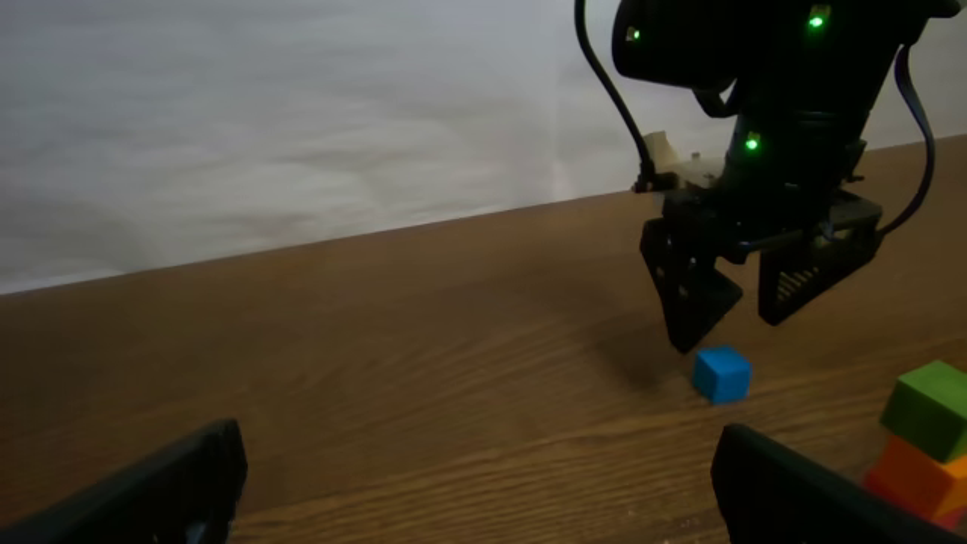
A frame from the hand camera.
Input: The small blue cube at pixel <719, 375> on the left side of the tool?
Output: No.
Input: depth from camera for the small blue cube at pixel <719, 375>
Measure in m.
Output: 0.325
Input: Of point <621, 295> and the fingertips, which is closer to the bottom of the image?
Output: The fingertips.
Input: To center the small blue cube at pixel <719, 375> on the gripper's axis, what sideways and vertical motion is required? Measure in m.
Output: right by 0.152, then down by 0.132
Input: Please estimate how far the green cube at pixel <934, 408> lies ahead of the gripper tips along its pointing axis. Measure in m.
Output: 0.104
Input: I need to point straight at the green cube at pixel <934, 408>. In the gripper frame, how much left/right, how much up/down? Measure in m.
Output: right by 0.194, then down by 0.072
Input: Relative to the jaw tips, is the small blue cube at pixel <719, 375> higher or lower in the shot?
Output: Higher.
